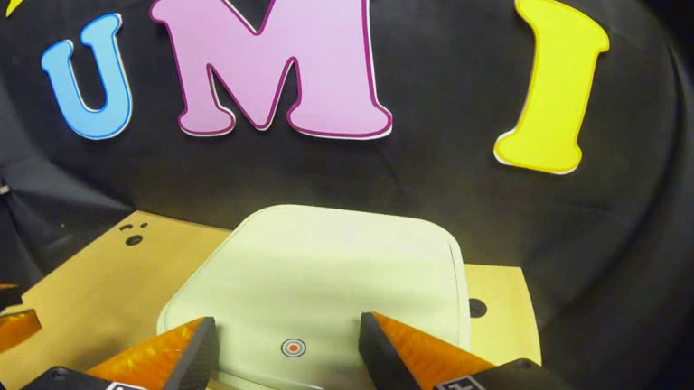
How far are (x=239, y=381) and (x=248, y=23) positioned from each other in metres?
0.43

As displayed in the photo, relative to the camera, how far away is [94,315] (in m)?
0.36

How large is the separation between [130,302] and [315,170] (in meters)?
0.47

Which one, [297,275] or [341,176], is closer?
[297,275]

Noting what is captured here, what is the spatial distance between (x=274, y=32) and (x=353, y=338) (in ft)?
1.26

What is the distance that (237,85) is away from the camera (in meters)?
0.37

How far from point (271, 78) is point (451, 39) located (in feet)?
0.81

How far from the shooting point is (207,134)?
43.7 cm

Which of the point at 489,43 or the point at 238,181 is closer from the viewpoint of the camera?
the point at 489,43

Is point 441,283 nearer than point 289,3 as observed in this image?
Yes

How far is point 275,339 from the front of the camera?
0.467ft

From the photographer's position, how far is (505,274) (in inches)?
21.34

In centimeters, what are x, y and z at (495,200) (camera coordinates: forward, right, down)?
(43.5, 24.8, 0.9)

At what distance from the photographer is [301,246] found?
0.23 metres

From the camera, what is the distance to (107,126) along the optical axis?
43.5 centimetres

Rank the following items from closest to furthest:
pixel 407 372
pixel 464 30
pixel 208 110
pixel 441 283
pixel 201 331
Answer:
pixel 407 372
pixel 201 331
pixel 441 283
pixel 464 30
pixel 208 110

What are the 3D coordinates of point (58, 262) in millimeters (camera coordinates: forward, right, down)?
(601, -983, 269)

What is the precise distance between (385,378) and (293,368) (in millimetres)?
54

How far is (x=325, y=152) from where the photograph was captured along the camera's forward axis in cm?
43.4

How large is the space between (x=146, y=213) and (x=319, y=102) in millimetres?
699

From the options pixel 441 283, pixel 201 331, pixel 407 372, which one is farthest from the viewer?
pixel 441 283

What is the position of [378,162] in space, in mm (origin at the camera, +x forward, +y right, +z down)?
(433, 48, -54)

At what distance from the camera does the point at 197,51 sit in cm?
33.9
